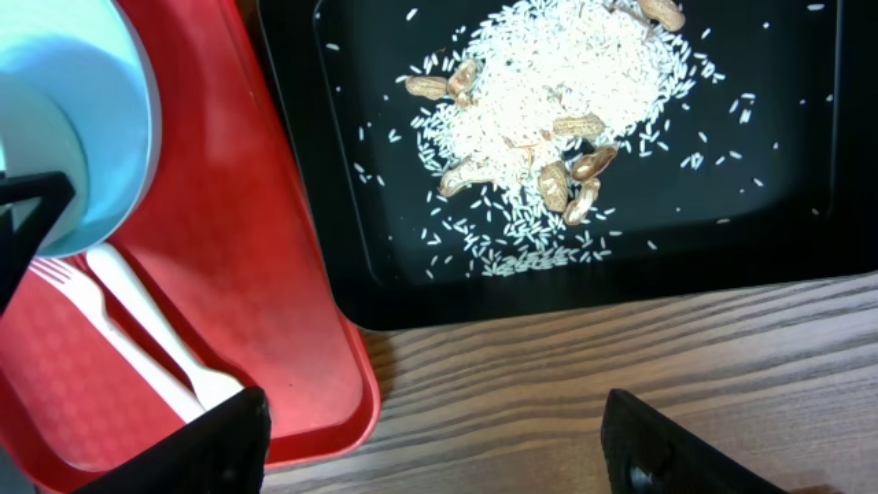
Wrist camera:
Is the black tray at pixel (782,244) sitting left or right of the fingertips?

right

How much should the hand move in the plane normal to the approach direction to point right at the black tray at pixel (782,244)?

18.1 cm right and 2.4 cm down

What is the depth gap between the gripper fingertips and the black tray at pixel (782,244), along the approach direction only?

~14.0 cm

